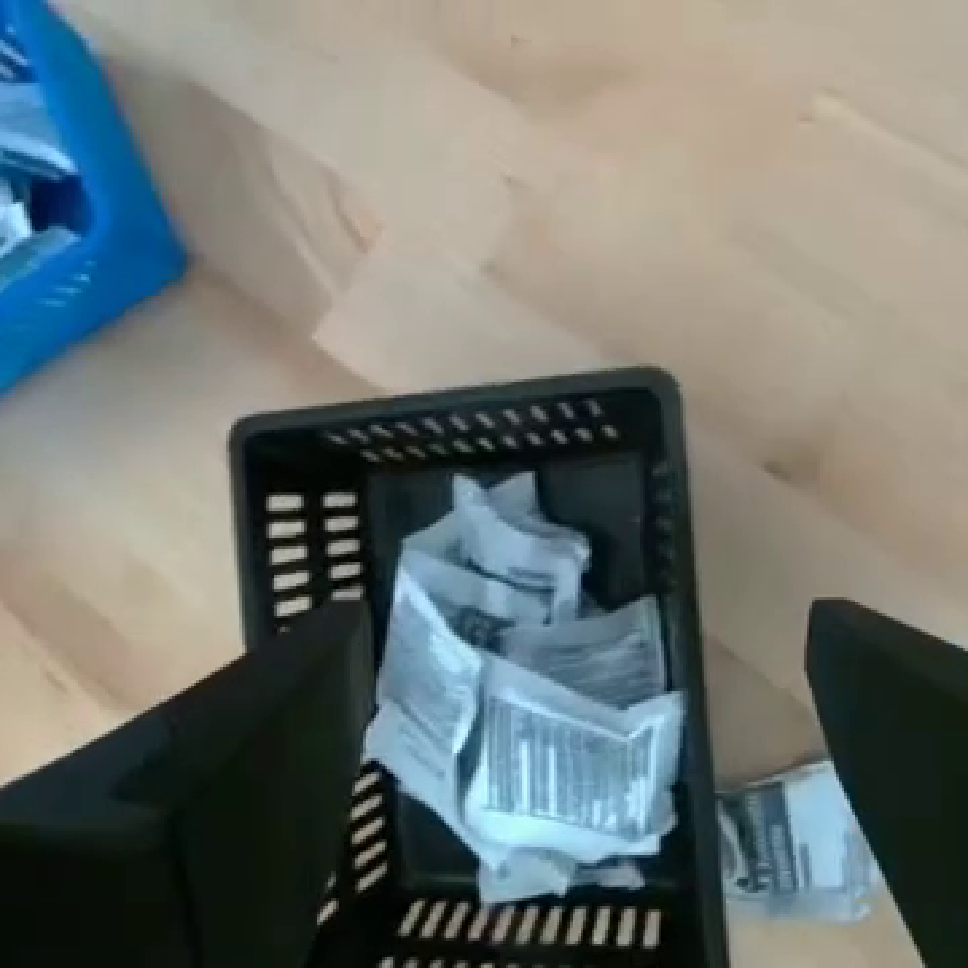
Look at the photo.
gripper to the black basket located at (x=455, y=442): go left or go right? left
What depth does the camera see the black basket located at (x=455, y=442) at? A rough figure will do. 24 centimetres
